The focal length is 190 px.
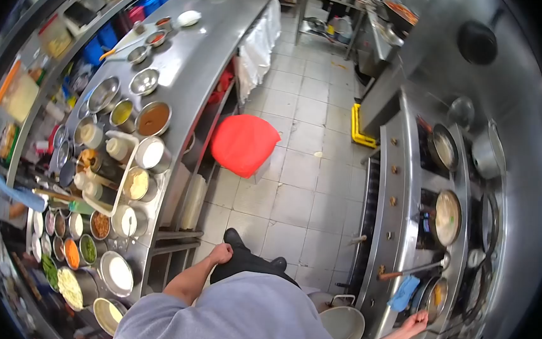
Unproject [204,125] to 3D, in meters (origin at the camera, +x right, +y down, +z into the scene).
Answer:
(-0.381, -0.251, 1.049)

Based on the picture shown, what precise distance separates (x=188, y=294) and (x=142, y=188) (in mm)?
406

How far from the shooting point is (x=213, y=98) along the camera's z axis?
41.97 inches

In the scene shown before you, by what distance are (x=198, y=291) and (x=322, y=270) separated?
1.152 metres

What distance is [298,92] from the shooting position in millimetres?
1743

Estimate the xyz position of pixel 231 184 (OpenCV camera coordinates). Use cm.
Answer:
(-29.9, 11.7, 147.0)

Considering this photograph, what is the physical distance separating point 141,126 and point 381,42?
168.2cm

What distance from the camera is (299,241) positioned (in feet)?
4.527

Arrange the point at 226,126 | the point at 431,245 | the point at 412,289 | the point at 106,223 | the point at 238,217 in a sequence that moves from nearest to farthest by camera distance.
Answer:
the point at 106,223, the point at 412,289, the point at 431,245, the point at 226,126, the point at 238,217

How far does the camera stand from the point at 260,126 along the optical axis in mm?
1167

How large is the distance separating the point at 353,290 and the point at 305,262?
440 millimetres

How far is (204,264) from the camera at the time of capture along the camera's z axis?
504 millimetres

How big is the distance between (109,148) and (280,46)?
7.048ft

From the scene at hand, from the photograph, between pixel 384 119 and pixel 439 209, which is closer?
pixel 439 209

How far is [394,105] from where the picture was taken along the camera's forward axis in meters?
1.012

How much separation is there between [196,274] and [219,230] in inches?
37.19

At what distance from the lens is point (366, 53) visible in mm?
1296

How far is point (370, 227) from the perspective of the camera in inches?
47.91

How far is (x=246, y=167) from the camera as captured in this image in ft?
3.519

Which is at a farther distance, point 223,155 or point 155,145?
point 223,155

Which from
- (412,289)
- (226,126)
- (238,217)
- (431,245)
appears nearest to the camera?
(412,289)

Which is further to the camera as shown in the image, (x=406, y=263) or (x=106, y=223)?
(x=406, y=263)

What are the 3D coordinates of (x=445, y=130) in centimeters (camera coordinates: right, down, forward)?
(104.1, -22.1, 78.8)
